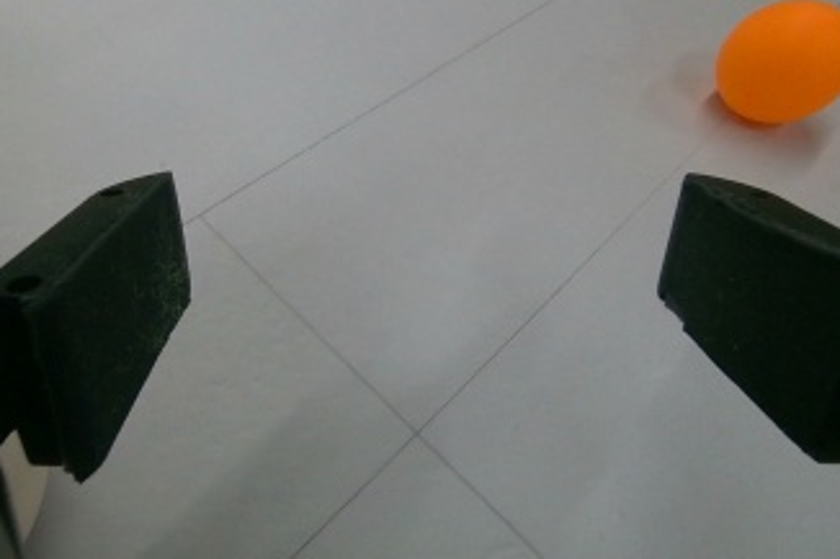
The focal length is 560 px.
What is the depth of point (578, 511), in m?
0.12
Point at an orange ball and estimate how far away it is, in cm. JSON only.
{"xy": [789, 52], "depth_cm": 17.8}
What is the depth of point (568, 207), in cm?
17.5
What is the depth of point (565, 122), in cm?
20.0
